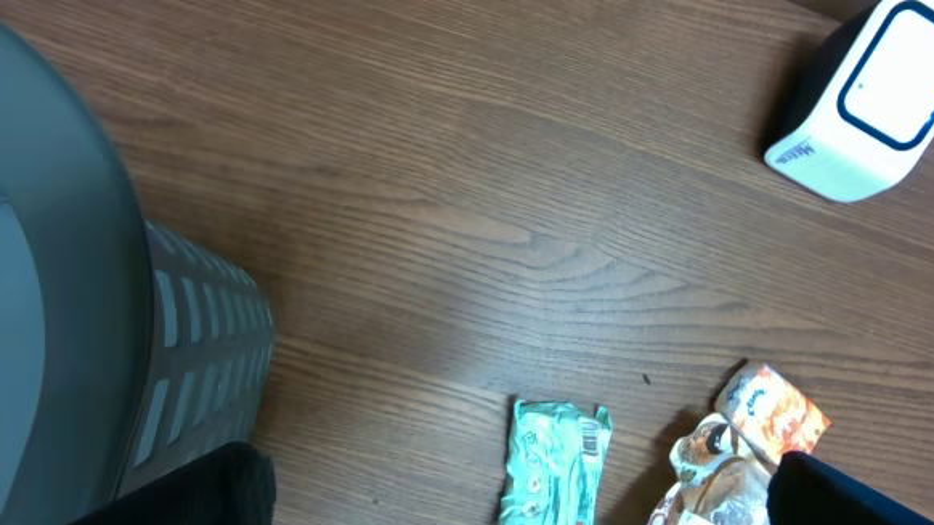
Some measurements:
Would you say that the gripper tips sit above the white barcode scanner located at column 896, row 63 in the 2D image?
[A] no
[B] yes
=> [A]
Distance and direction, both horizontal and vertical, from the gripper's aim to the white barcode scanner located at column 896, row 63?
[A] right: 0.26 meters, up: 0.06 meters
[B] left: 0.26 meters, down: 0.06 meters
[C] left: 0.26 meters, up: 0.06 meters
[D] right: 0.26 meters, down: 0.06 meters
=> [A]
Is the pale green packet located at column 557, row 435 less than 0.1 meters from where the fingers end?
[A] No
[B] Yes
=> [A]
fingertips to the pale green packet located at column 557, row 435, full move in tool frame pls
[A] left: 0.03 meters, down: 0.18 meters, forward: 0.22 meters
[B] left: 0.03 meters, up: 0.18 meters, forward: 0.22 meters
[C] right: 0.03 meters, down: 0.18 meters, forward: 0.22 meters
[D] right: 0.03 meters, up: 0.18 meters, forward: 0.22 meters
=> [C]
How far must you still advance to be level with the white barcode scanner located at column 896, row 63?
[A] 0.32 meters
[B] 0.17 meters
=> [A]
